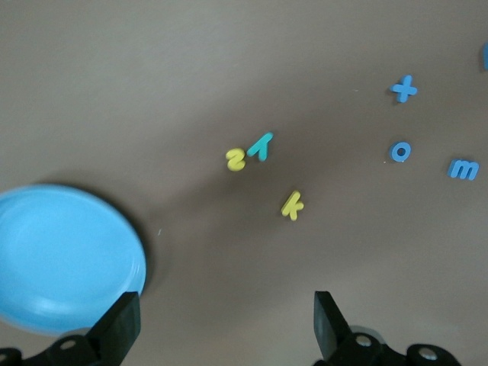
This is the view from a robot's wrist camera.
Euclidean distance to the blue plate at column 62, row 259 from fingertips (cm): 29
